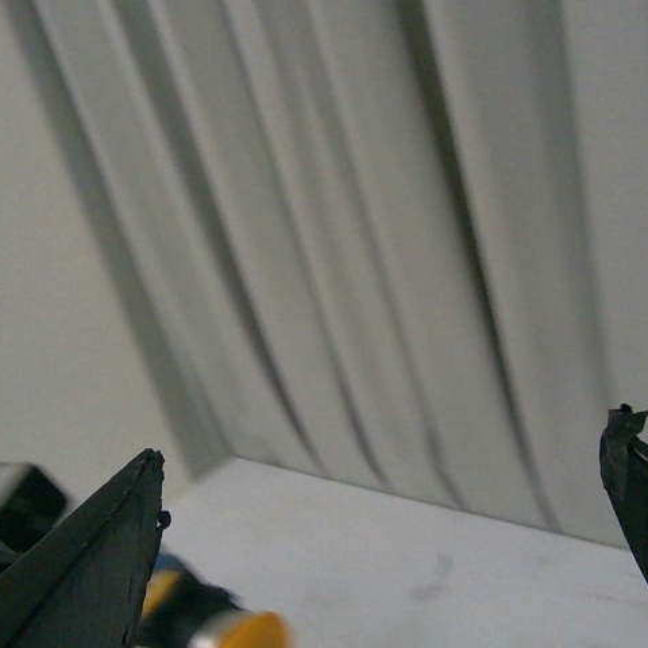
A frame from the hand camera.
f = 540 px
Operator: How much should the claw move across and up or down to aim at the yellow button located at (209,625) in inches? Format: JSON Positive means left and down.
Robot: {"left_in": 1.8, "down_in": 4.4}
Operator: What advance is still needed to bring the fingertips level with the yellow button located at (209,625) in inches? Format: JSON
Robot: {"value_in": 1.3}
